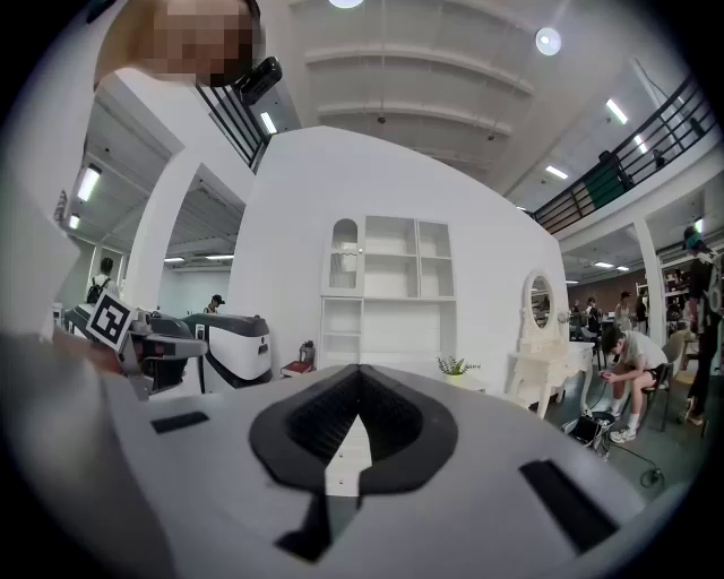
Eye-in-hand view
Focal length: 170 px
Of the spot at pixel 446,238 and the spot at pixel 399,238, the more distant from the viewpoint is the spot at pixel 399,238.
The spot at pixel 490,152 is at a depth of 3.38 meters.
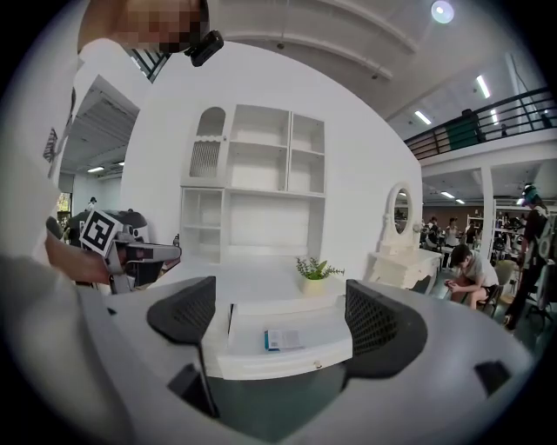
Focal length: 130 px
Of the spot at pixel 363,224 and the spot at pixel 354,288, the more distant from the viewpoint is the spot at pixel 363,224.
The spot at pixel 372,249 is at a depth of 1.26 meters.
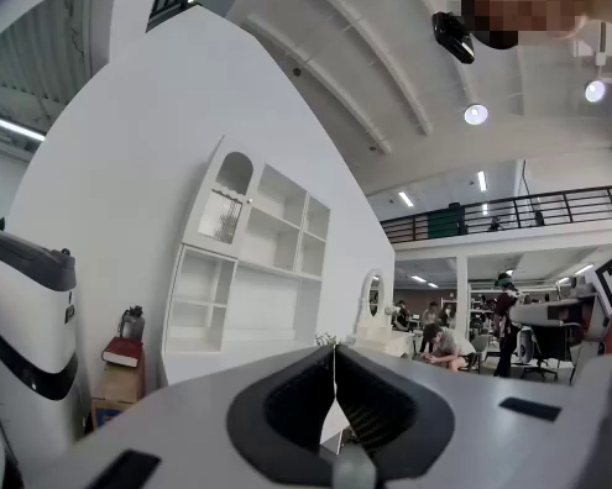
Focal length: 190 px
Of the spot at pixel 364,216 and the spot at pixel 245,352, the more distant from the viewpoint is the spot at pixel 364,216.
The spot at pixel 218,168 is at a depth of 0.93 meters.
